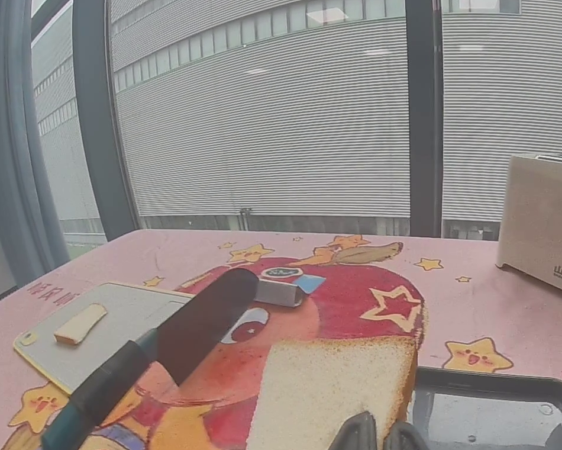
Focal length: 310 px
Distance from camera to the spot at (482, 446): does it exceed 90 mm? Yes
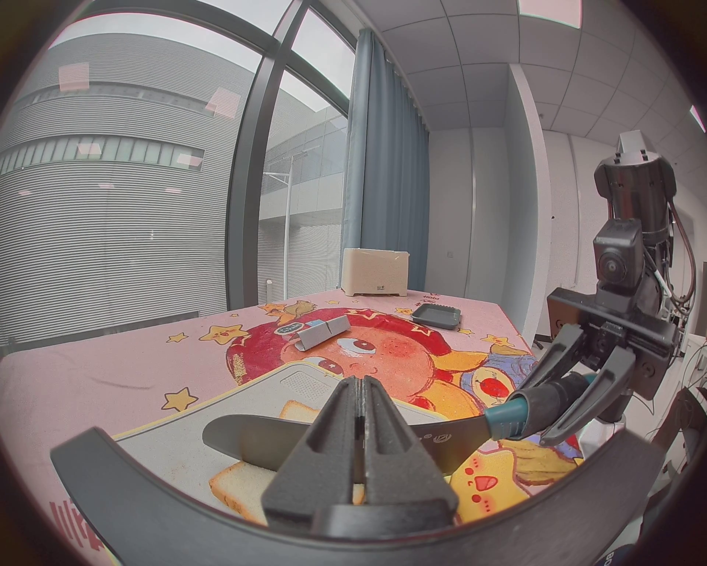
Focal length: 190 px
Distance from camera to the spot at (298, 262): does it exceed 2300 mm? No
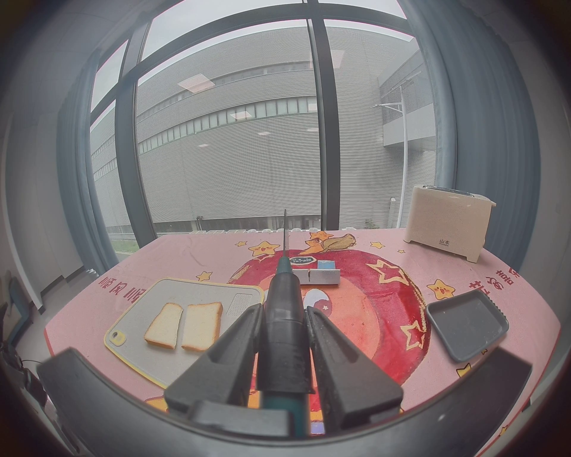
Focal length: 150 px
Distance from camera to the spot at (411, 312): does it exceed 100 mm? Yes
